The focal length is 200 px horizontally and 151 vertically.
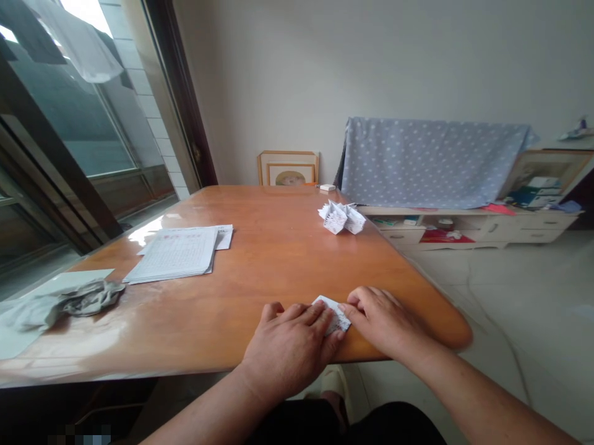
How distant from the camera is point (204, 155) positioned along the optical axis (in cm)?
137.9

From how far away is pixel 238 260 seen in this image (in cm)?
48.8

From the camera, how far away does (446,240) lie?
72.56 inches

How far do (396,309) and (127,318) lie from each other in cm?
43.8

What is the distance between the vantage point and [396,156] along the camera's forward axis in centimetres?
141.9

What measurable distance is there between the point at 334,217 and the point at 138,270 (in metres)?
0.52

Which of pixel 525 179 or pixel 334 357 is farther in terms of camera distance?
pixel 525 179

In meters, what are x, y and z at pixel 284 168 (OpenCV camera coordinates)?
(-0.107, -0.614, 1.736)

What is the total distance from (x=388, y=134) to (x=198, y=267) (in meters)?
1.51

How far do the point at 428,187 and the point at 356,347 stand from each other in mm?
1769

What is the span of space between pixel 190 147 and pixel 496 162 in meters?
2.19

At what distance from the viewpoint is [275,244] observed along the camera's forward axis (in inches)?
22.14

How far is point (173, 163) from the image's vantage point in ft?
4.79

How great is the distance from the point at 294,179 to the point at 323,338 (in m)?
1.57

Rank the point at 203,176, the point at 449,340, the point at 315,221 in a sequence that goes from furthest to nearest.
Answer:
1. the point at 203,176
2. the point at 315,221
3. the point at 449,340

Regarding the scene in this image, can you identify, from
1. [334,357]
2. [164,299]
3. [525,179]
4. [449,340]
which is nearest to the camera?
[334,357]

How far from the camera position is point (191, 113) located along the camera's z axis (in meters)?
1.22

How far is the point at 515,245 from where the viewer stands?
194.8 centimetres

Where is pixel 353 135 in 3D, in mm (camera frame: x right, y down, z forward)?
(369, -751, 1296)

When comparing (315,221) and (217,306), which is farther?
(315,221)

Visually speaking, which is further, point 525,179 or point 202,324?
point 525,179

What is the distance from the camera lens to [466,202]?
1671mm

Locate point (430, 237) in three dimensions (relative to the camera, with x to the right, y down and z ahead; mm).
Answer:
(1319, 200, 1884)
